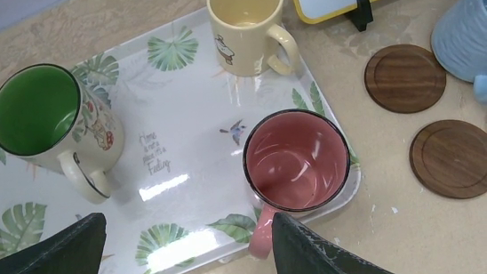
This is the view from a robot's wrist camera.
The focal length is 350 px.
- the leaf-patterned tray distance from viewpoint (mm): 406
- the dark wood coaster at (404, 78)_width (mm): 90
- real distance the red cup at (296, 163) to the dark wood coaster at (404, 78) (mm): 167
